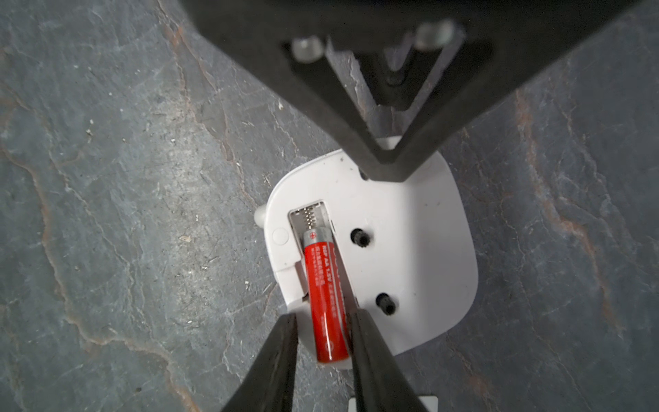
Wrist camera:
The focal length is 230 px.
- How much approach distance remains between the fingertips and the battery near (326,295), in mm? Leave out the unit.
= 7
